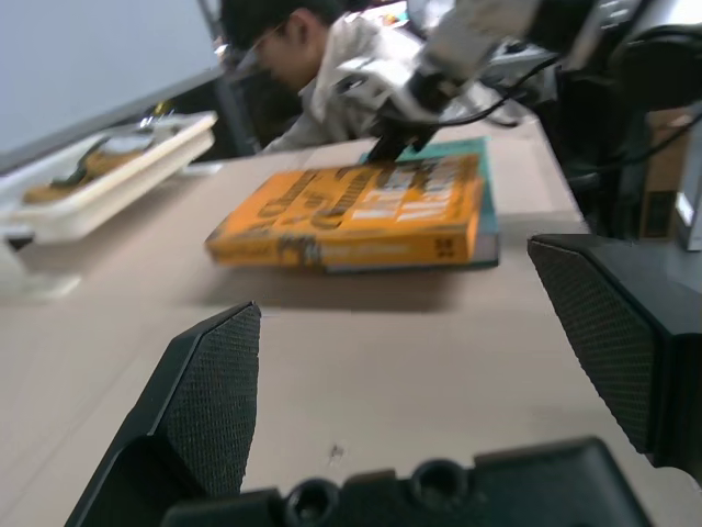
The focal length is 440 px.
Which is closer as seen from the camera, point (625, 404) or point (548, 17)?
point (625, 404)

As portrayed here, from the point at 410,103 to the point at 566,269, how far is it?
1.162ft

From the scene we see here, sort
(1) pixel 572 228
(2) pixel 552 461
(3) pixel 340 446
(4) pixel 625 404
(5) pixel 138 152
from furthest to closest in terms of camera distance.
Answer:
1. (5) pixel 138 152
2. (1) pixel 572 228
3. (3) pixel 340 446
4. (4) pixel 625 404
5. (2) pixel 552 461

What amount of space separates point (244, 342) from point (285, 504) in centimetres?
4.6

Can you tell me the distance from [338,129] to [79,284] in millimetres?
564

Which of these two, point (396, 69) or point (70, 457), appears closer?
point (70, 457)

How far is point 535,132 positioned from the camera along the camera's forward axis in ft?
1.91

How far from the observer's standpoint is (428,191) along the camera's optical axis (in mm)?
355

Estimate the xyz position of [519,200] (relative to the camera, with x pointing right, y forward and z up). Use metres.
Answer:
(0.166, 0.428, 0.065)

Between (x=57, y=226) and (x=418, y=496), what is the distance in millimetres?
528

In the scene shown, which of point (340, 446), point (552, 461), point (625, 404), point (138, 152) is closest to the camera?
point (552, 461)

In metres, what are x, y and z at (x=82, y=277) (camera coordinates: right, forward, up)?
(-0.288, 0.460, -0.013)

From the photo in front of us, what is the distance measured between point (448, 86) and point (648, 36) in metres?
0.16

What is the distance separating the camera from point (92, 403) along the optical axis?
0.959 feet

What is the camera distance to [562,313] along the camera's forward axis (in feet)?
0.31

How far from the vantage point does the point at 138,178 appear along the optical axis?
55.8 cm

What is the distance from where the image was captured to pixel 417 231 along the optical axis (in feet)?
1.00

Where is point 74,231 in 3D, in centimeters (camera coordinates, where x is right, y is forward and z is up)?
(-30.0, 46.4, 3.7)

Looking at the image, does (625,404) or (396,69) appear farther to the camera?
(396,69)

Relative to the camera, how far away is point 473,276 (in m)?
0.35

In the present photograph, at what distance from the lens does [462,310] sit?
31.8cm

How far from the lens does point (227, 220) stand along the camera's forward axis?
385mm

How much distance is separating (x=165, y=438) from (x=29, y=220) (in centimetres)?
52.1
